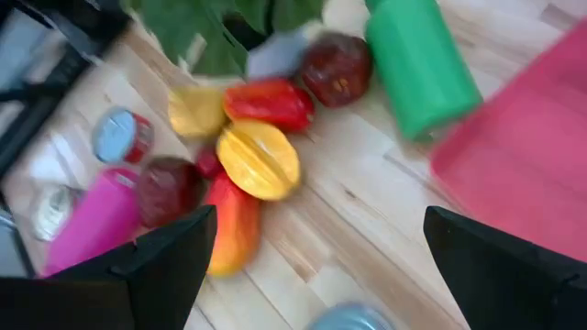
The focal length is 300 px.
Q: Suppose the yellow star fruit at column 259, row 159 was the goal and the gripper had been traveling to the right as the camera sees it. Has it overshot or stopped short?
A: Overshot
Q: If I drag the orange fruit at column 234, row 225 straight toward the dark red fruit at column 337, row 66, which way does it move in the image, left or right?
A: Right
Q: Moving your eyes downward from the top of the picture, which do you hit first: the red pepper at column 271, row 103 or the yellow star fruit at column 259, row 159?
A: The red pepper
